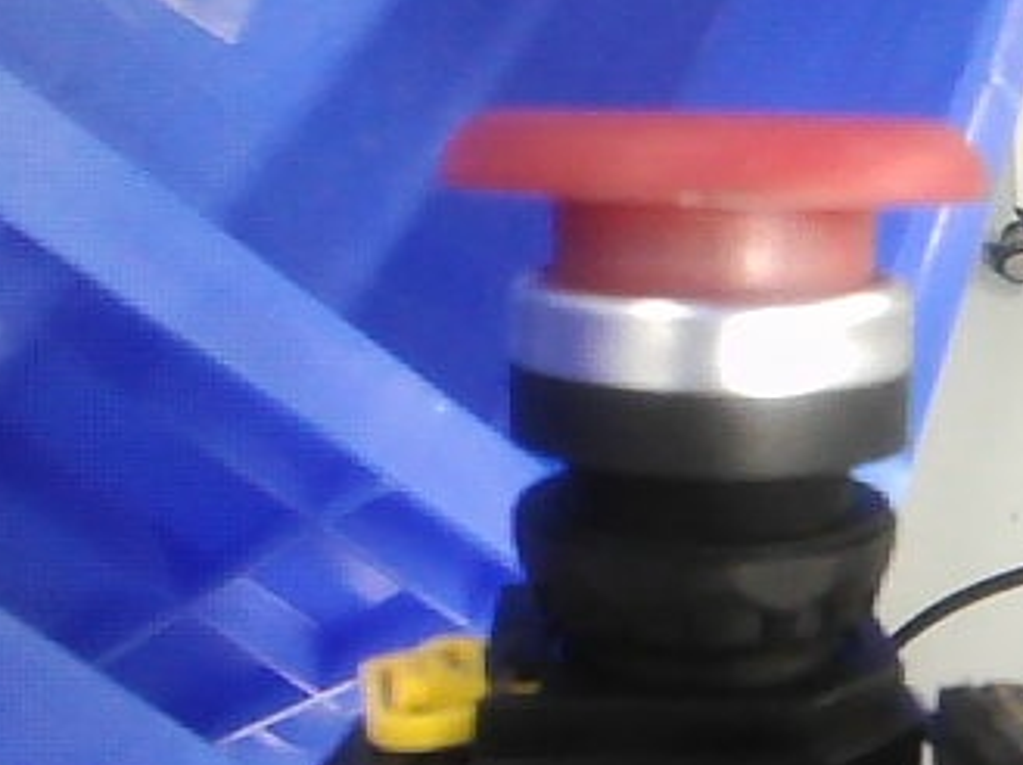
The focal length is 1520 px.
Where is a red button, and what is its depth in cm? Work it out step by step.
Position in the image: (713, 153)
Edge pixels: (715, 113), (715, 300)
Apparent span = 300 - 113 = 187 px
Real span: about 1.2 cm
Distance from the camera = focal length * real span / apparent span = 1520 * 1.2 / 187 = 9.8 cm
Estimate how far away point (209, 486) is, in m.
0.216
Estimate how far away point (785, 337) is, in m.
0.102
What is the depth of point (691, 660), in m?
0.108
